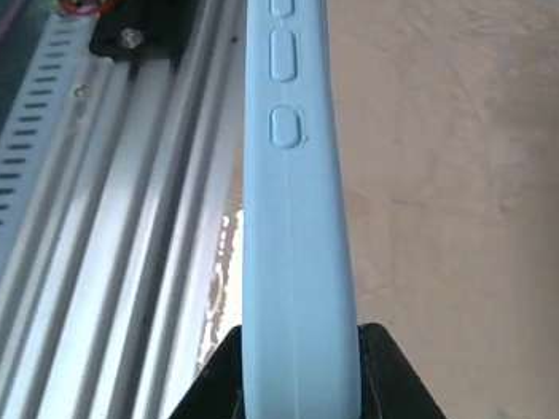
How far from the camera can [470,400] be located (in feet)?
0.92

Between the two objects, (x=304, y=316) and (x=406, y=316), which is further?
(x=406, y=316)

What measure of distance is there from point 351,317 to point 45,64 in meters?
0.43

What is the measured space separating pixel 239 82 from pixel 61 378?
20.0 centimetres

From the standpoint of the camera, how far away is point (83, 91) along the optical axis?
423mm

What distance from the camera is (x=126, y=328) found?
0.34 m

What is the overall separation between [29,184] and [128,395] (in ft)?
0.51

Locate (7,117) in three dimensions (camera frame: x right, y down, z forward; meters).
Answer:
(-0.188, -0.064, 0.433)

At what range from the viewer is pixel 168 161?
380 millimetres

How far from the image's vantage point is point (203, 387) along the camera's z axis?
76mm

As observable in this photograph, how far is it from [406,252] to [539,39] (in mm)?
153

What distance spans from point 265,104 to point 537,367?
0.24 m

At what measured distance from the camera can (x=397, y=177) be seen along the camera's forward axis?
336 millimetres

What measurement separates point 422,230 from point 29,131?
0.879 feet

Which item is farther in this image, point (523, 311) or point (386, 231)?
point (386, 231)

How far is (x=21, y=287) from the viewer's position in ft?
1.21

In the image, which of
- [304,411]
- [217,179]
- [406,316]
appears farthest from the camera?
[217,179]

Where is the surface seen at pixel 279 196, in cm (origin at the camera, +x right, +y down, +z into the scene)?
(0.0, -0.2, 7.5)

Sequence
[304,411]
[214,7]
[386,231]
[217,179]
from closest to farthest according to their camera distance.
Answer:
[304,411] → [386,231] → [217,179] → [214,7]

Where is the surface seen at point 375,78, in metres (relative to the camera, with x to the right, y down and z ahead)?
(0.058, -0.079, 0.368)

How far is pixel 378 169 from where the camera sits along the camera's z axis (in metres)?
0.34

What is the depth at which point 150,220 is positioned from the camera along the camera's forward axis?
0.36 metres

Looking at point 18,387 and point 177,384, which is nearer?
point 177,384
